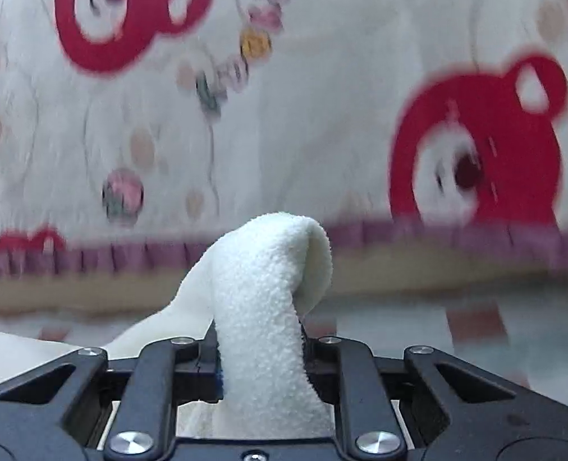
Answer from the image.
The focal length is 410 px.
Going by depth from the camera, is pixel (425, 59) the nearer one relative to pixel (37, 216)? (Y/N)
Y
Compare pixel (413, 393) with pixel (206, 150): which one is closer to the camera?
Pixel (413, 393)
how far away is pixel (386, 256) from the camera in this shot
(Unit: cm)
49.3 centimeters
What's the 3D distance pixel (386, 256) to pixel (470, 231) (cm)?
11.6 centimeters
